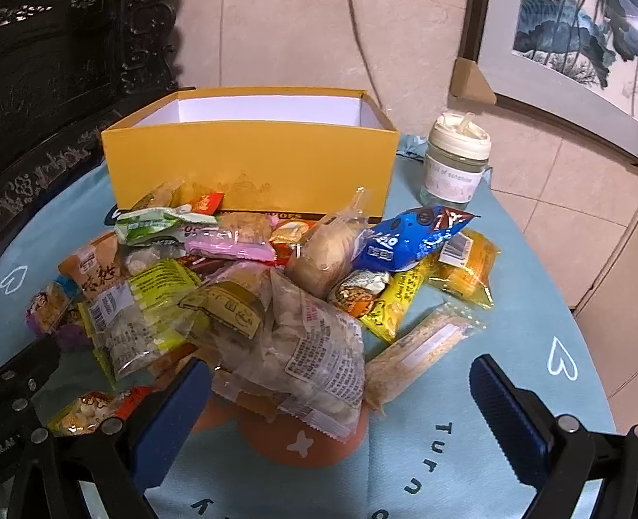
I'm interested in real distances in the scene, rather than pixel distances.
### For the log: distance between the spot at (595, 143) and the spot at (282, 461)?
~36.2 in.

### What distance is the spot at (319, 8) from the camera at?
~17.7 in.

### How far off is the spot at (282, 461) from whoever took this picture?
~6.3 in.

### Any idea how far the spot at (520, 402) is from the spot at (319, 8)?
~25.4 in.

### closer to camera: the spot at (143, 123) or the spot at (360, 36)?
The spot at (143, 123).

